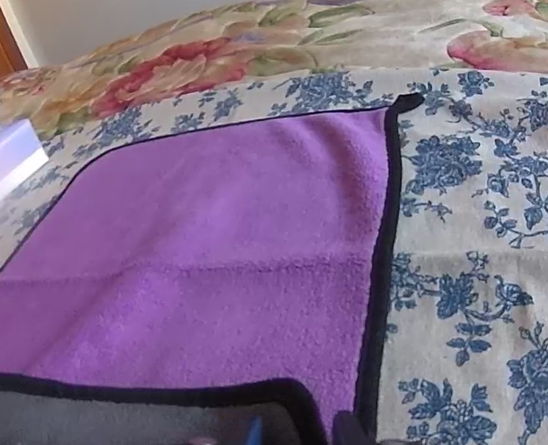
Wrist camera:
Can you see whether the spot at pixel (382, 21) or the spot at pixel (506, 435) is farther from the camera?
the spot at pixel (382, 21)
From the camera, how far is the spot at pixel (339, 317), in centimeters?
approx. 19.1 centimetres
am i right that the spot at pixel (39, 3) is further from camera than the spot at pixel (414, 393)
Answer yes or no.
yes
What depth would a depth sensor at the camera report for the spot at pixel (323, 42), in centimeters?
approx. 57.3 centimetres
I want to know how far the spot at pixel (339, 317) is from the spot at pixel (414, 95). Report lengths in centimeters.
approx. 22.0 centimetres
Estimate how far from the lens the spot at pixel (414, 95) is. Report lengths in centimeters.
approx. 34.7 centimetres
